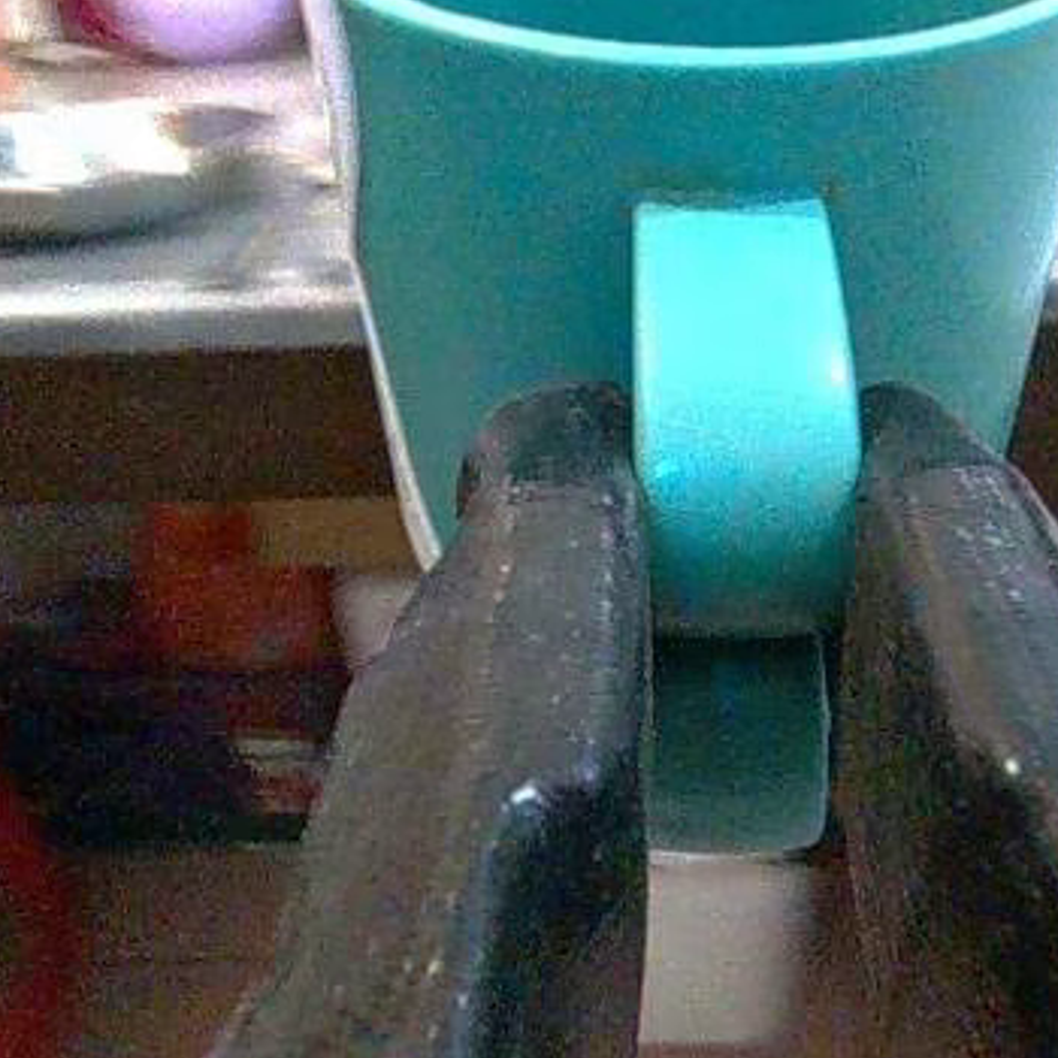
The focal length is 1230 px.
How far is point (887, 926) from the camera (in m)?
0.073
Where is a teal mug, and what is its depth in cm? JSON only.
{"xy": [717, 95], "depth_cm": 8.4}
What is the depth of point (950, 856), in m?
0.061
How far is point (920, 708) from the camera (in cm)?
6.5
